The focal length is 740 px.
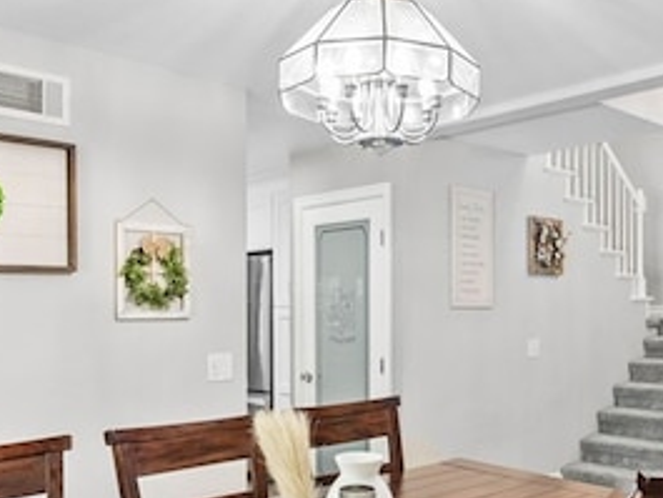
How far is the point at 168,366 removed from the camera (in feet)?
11.3

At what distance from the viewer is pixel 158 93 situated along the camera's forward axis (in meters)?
3.51

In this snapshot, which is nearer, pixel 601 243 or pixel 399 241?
pixel 399 241

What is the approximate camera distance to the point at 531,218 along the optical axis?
516 centimetres

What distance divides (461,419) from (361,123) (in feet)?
9.69

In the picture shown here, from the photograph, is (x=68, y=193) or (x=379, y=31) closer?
(x=379, y=31)

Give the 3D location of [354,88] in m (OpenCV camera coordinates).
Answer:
(0.07, -0.43, 2.06)

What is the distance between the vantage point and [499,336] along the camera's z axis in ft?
15.9

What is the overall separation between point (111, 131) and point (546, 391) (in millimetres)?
3391

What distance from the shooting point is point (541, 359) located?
511cm

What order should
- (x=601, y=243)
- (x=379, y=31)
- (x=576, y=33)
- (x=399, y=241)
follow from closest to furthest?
1. (x=379, y=31)
2. (x=576, y=33)
3. (x=399, y=241)
4. (x=601, y=243)

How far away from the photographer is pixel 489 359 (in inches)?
188

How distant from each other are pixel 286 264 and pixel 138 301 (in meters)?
2.73

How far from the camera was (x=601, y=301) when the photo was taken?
18.5ft

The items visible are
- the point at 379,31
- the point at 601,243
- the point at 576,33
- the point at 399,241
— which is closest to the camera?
the point at 379,31

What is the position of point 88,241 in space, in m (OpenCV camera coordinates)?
(-1.03, -0.02, 3.26)

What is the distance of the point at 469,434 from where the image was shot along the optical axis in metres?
4.59

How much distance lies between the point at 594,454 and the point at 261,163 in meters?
3.27

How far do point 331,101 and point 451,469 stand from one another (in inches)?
54.1

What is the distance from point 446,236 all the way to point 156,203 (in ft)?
6.33

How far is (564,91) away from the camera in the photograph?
362cm

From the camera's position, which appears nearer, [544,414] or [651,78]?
[651,78]

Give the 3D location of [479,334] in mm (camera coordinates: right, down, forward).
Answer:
(973, 561, 4744)
